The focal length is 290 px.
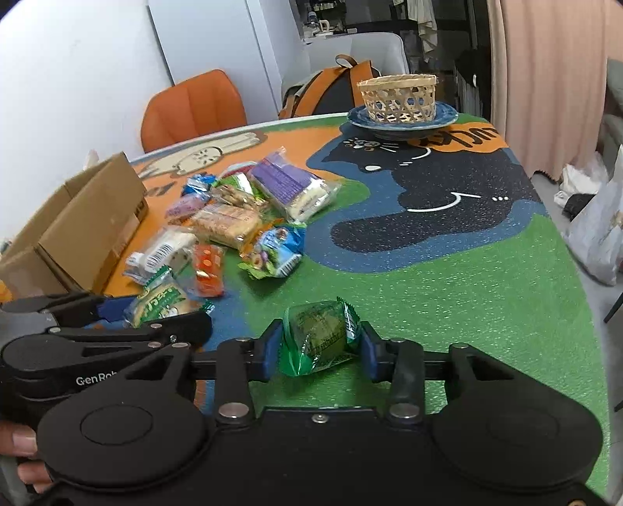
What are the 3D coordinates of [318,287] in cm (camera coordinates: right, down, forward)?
(-0.1, 2.2, 20.7)

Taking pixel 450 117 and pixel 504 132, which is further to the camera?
pixel 504 132

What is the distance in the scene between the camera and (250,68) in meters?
1.005

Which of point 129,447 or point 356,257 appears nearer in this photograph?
point 129,447

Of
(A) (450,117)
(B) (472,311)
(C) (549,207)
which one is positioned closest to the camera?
(B) (472,311)

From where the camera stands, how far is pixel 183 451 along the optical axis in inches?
1.57

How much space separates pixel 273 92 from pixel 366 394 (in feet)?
4.025

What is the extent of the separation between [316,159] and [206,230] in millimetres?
181

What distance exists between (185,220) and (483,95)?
5.584ft

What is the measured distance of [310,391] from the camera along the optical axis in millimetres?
150

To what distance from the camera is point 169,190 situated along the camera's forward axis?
0.416 meters

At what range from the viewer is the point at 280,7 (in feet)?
3.190

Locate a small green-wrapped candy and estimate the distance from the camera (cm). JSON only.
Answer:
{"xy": [317, 339], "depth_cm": 12.5}

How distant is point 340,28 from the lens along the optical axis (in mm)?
2243

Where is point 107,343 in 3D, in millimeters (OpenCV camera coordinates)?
(-99, 41, 105)

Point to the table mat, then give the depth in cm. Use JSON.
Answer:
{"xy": [447, 311], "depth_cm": 16.9}

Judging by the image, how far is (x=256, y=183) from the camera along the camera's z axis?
309 millimetres

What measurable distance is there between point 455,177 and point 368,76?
0.587 meters

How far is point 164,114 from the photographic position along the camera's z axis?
1.019 metres
